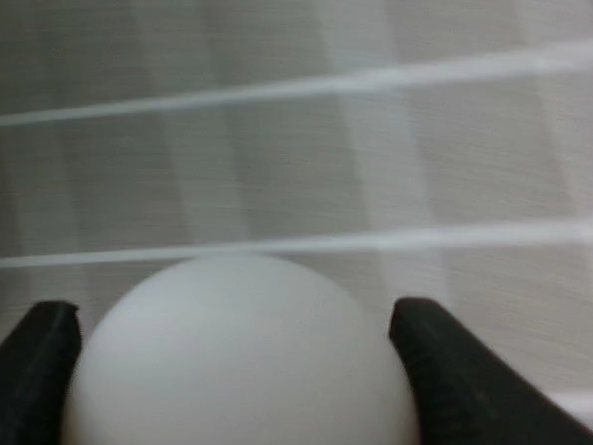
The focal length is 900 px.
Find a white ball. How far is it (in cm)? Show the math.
Position in the image: (238, 375)
Edges: (76, 366), (401, 366)
Size in pixels = 401 - 76 = 325 px
Physical size ≈ 3.8 cm
Depth = focal length * physical size / size in pixels = 900 * 3.8 / 325 = 10.5 cm
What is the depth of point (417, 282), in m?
0.227
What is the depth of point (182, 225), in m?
0.242
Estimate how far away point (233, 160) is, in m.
0.238
